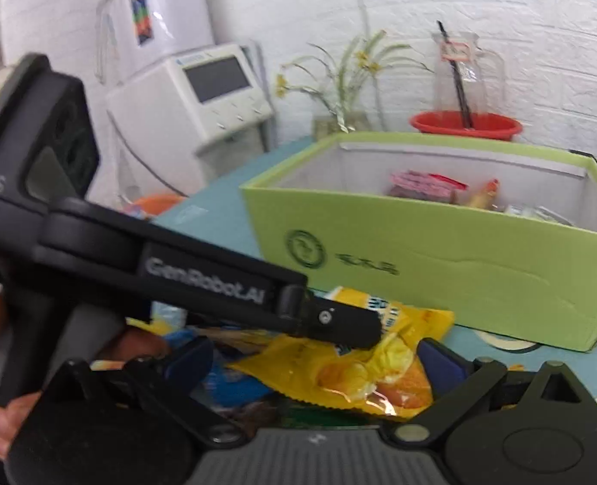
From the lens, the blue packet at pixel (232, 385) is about 15.5 cm away.
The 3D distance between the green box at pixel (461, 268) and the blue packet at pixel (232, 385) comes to 14.5 cm.
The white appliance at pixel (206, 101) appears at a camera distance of 62.4 cm.
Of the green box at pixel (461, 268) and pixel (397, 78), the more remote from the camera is pixel (397, 78).
